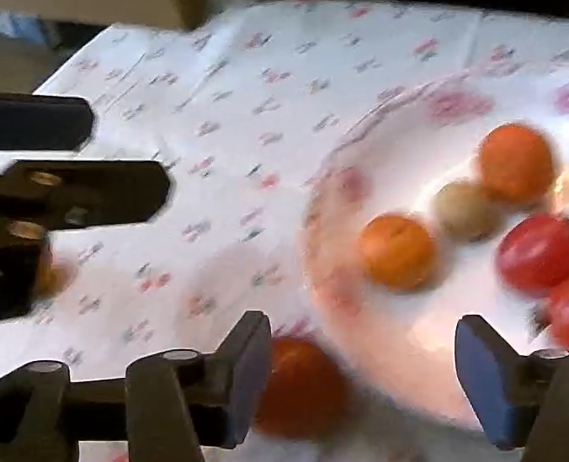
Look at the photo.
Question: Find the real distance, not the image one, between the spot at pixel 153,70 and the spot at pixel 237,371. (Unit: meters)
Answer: ~0.330 meters.

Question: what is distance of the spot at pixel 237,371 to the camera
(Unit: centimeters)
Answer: ~11.2 centimeters.

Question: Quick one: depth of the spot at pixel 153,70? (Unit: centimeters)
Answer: ~40.3 centimeters.

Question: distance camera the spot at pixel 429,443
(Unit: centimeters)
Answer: ~21.2 centimeters.

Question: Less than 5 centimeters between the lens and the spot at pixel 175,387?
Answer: No.

